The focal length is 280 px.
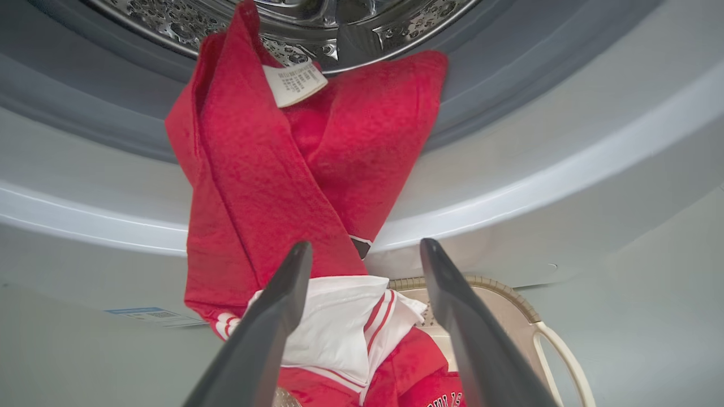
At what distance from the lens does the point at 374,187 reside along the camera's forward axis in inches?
6.00

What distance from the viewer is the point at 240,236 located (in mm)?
154

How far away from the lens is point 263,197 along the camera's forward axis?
0.143m

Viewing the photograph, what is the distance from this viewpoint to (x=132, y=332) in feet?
1.128

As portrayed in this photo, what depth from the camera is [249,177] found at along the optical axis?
0.446 ft

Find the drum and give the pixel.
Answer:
(339,23)

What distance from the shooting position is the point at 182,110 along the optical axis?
12.3 cm

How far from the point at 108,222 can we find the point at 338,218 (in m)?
0.154

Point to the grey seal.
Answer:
(509, 74)

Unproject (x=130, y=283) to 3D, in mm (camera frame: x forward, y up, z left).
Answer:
(222, -56, 192)

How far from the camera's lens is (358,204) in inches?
6.22

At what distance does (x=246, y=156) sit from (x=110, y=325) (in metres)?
0.387

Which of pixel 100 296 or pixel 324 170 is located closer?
pixel 324 170

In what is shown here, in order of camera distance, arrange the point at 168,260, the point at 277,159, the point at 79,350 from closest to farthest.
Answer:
the point at 277,159
the point at 168,260
the point at 79,350

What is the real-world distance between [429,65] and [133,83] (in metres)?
0.151

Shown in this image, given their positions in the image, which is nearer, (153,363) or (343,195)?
(343,195)

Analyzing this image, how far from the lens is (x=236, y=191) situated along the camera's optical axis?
0.139 m

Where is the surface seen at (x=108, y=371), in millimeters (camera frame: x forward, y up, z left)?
(321, -191, 312)

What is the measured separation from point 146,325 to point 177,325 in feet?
0.150
